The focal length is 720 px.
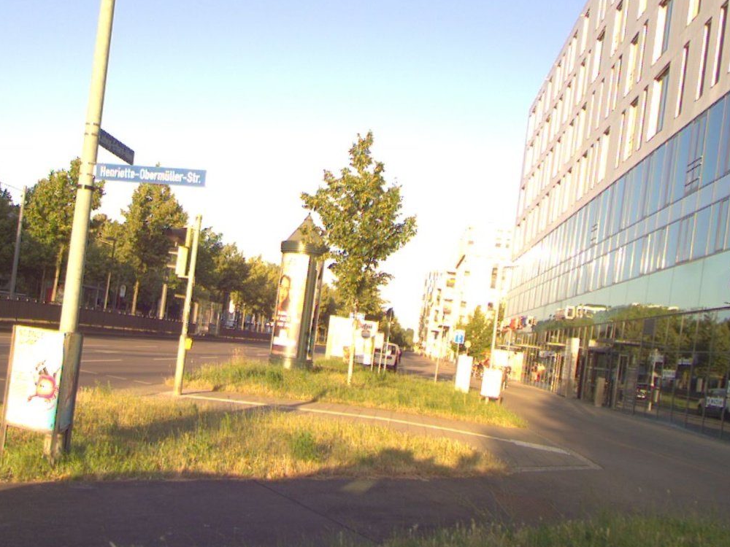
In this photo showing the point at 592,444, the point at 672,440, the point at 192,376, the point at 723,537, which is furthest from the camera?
the point at 672,440

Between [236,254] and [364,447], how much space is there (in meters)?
51.9

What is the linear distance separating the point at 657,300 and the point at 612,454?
1801 cm

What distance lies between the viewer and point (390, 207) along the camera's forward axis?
65.8ft

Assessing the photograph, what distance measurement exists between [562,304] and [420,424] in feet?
119

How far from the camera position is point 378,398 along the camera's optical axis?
16054mm

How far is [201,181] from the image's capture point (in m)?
6.38

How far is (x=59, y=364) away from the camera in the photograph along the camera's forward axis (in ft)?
19.6

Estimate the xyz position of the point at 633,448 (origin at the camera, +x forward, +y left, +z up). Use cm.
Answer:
(1596, -545, -351)

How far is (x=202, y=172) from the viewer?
6429 millimetres

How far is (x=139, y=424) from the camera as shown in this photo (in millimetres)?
8095

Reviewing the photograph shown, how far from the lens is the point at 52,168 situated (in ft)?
103

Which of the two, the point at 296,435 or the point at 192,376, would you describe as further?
the point at 192,376

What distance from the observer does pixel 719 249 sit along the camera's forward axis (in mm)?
25161

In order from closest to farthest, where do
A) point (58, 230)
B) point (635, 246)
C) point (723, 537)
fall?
point (723, 537) → point (58, 230) → point (635, 246)

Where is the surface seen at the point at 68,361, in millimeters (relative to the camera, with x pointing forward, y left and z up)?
(6061, 2633, -744)

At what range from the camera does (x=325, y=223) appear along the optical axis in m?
20.5

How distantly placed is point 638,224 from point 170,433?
29802 mm

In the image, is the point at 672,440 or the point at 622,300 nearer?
the point at 672,440

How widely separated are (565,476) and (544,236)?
49.1m

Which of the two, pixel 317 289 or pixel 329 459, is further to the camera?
pixel 317 289

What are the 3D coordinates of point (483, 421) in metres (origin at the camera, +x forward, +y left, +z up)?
(16.50, -2.56, -3.17)

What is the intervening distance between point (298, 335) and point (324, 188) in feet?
19.0
